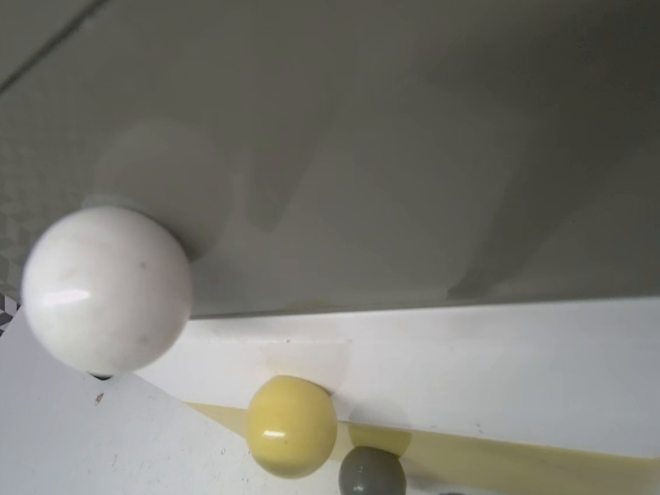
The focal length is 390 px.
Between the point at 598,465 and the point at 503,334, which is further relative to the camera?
the point at 598,465

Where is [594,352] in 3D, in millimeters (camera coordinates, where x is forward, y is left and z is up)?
(78, -47, -18)

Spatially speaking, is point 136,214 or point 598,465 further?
point 598,465

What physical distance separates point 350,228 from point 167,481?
0.839ft

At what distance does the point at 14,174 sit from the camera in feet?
0.220

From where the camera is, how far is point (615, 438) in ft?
0.327

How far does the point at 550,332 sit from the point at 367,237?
0.039 m

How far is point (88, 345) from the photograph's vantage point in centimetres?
5.5

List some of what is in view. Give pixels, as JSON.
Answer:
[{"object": "grey knob", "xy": [372, 483]}]

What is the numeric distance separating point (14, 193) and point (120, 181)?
29mm

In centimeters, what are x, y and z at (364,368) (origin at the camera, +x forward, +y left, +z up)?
(10.2, -0.8, -3.0)

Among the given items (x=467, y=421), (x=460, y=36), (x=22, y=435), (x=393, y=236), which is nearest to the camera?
(x=460, y=36)

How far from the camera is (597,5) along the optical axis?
0.135 feet

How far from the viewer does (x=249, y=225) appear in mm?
67

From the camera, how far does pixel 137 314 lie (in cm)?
5.7

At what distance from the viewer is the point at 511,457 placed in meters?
0.127

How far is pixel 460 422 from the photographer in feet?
0.374

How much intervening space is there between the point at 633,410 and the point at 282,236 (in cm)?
8.1
